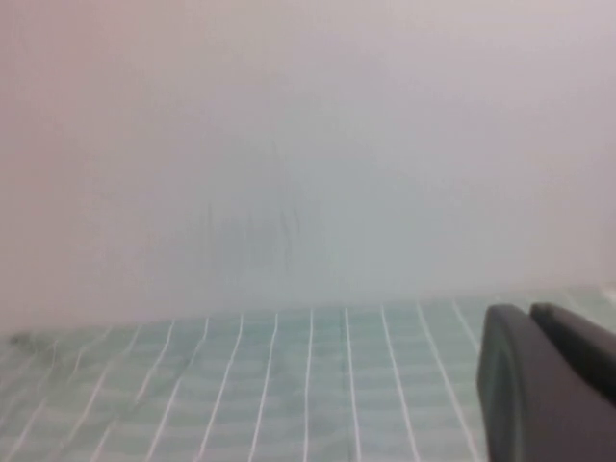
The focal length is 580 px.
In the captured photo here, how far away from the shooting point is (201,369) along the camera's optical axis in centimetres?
67.0

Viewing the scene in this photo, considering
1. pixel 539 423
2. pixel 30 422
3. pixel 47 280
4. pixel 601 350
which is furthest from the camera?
pixel 47 280

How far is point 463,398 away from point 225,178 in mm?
396

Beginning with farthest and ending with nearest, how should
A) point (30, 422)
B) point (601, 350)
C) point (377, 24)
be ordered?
point (377, 24), point (30, 422), point (601, 350)

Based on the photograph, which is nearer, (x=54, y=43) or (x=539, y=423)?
(x=539, y=423)

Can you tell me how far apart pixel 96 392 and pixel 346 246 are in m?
0.350

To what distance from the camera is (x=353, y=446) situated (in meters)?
0.497

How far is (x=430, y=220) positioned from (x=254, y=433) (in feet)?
1.201

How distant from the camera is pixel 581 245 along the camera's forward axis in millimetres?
752

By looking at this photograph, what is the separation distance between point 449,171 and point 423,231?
8.4 cm

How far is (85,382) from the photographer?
668 millimetres

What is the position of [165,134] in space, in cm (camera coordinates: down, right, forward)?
(-13.2, -17.2, 74.4)

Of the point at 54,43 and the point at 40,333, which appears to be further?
the point at 40,333

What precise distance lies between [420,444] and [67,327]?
55.7 cm

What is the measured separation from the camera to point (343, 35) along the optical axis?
0.689 meters

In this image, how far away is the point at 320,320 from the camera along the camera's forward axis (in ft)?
2.517

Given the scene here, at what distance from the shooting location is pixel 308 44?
0.695 metres

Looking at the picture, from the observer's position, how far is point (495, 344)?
103 mm

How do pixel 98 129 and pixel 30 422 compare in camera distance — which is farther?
pixel 98 129

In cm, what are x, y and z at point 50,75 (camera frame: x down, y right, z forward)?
(-20.3, -31.3, 73.5)

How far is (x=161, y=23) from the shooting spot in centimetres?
70.4

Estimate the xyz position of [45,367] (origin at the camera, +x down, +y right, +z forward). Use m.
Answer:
(0.160, -0.313, 0.722)
